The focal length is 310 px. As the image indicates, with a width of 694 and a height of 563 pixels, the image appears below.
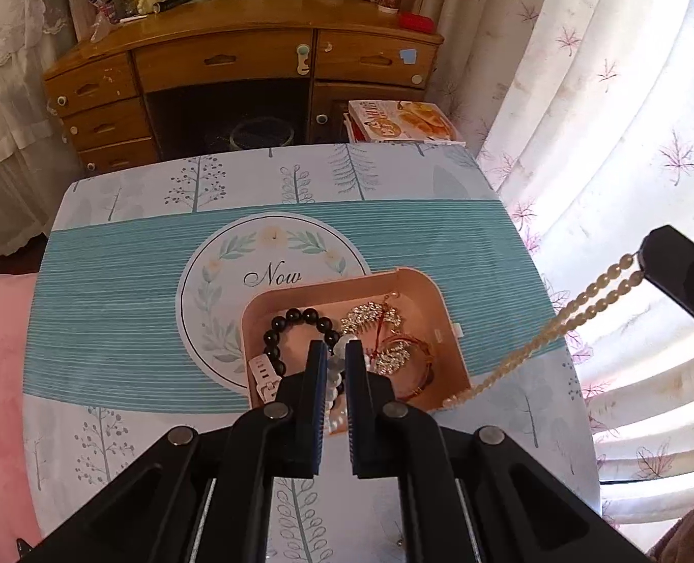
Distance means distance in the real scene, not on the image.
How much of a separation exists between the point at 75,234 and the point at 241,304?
292 mm

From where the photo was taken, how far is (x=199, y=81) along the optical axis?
699 millimetres

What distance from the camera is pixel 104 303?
0.29 metres

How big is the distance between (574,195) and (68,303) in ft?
2.55

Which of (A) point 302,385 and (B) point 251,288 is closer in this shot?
(A) point 302,385

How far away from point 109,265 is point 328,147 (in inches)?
14.04

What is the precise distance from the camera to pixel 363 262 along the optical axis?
0.36m

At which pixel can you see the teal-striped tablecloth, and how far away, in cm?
[116, 310], 28.7 cm

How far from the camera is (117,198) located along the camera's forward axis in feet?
1.17

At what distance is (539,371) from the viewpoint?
1.048 ft

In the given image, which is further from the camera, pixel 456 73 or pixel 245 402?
pixel 456 73

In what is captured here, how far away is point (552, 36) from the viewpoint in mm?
363

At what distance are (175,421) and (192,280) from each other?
156mm

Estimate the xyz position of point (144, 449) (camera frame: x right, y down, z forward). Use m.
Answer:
(-0.197, 0.171, 0.228)

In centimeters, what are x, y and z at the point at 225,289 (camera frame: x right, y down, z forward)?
(-13.1, 1.0, 32.1)

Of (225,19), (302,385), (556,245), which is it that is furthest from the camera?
(225,19)

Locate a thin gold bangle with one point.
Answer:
[421,361]

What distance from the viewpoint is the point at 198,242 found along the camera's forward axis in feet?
1.13

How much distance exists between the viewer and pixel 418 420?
7.5 cm
